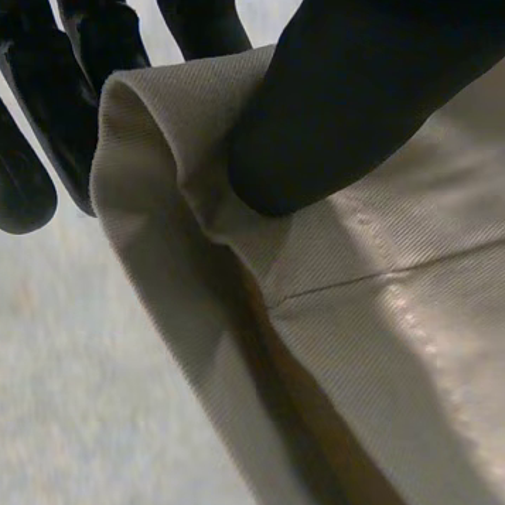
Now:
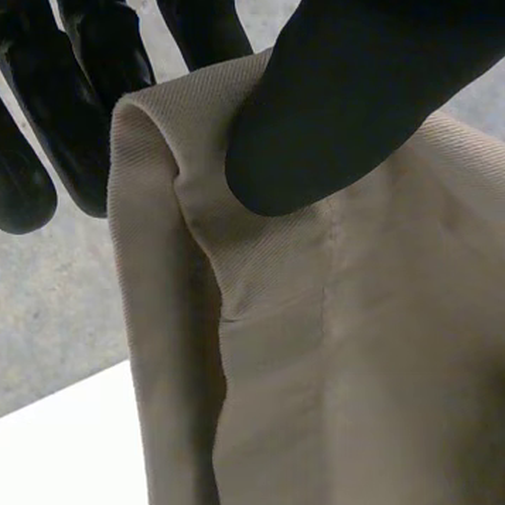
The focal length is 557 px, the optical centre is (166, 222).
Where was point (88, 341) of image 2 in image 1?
out of view
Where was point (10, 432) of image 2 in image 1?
out of view
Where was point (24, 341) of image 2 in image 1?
out of view
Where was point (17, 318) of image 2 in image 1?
out of view
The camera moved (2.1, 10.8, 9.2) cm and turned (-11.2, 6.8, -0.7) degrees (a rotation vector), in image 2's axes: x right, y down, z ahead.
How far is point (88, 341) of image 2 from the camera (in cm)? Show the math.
Same point in image 1: out of view, so can't triangulate
Depth ≈ 70.0 cm
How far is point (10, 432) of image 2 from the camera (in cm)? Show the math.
Same point in image 1: out of view, so can't triangulate
Depth ≈ 62.4 cm
